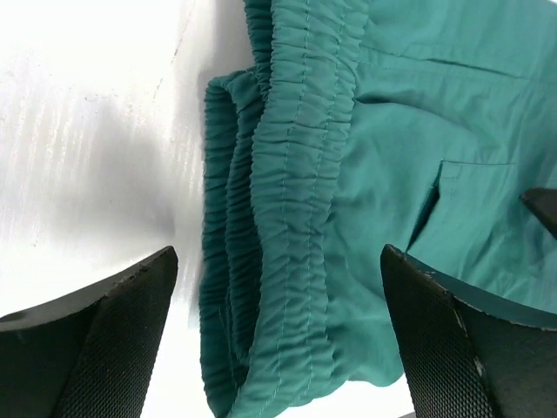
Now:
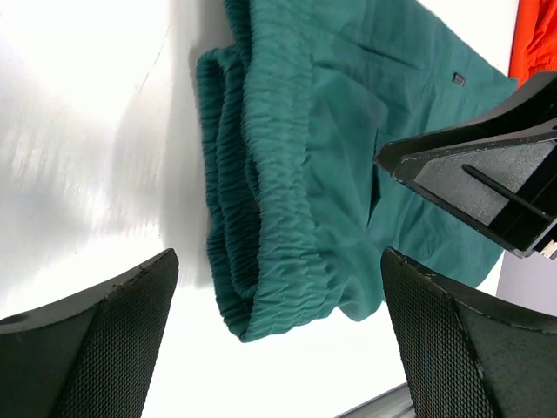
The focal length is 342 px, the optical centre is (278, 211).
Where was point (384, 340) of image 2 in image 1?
hidden
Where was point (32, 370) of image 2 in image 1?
on the gripper
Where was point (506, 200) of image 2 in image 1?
out of view
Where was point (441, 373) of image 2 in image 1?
on the gripper
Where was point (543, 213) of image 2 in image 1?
out of view
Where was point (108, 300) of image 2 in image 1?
on the gripper
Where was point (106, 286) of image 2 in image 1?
on the gripper
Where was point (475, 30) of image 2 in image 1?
out of view
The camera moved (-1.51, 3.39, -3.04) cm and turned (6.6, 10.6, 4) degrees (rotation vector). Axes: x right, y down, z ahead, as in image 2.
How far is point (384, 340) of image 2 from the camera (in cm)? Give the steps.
Same point in image 1: hidden, so can't triangulate
Estimated depth ≈ 39.3 cm
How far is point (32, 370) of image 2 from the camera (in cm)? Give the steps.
Same point in image 1: it moves with the camera, so can't triangulate
Estimated depth ≈ 6.3 cm
